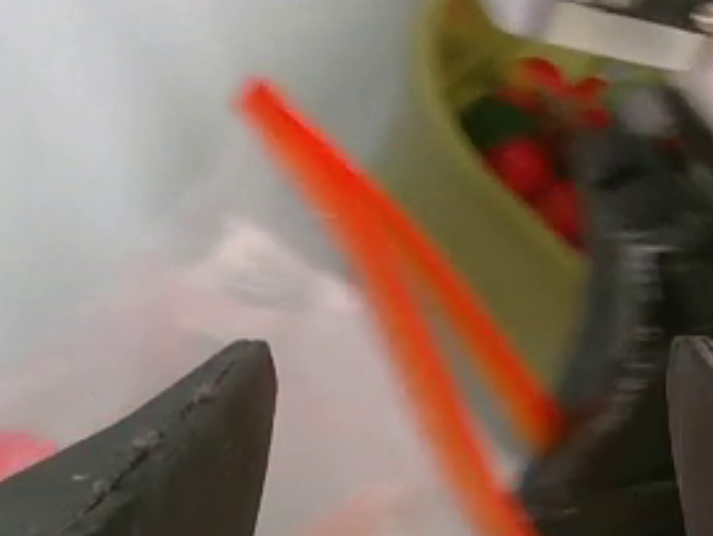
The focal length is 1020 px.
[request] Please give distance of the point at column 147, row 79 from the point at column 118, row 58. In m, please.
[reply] It's about 0.017 m.
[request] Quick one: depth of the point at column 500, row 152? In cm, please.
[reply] I'd estimate 48.1 cm.
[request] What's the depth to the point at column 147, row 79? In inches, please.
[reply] Depth: 20.4 in.
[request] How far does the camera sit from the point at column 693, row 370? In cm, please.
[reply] Close to 13.6 cm.
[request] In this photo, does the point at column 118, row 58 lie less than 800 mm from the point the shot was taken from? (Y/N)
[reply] Y
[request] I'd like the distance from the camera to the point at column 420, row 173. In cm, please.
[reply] Maybe 38.3 cm.
